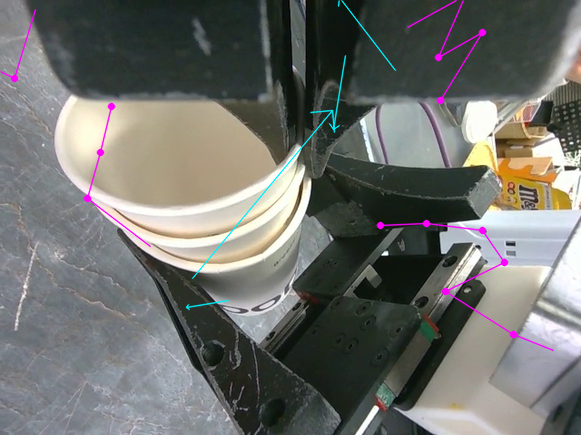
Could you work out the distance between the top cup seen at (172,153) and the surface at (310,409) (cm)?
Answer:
12.3 cm.
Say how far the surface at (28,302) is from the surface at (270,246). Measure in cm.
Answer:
25.1 cm.
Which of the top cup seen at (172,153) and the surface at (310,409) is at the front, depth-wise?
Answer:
The surface at (310,409).
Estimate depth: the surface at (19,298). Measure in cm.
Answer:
27.2 cm.
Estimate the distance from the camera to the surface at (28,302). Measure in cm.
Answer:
27.6 cm.
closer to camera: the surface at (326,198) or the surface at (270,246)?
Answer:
The surface at (270,246).
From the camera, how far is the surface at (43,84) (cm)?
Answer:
27.1 cm.
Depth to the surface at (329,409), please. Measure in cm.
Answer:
9.2 cm.
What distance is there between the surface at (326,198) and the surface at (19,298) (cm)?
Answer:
25.7 cm.
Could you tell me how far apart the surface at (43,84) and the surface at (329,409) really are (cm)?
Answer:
31.0 cm.
